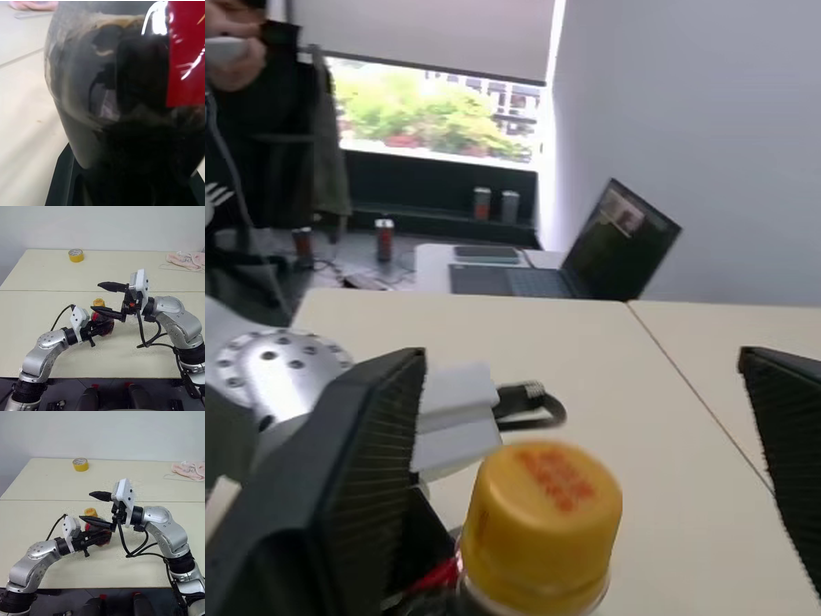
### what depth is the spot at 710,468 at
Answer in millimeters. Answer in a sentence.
The spot at 710,468 sits about 402 mm away.

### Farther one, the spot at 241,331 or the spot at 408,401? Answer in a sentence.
I think the spot at 241,331.

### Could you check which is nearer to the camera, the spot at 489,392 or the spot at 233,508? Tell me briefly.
Should be the spot at 233,508.

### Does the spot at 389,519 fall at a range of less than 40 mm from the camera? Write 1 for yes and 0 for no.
0

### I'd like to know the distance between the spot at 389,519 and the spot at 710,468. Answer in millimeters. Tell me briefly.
Somewhere around 373 mm.

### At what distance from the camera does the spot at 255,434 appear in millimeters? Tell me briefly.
Maybe 205 mm.

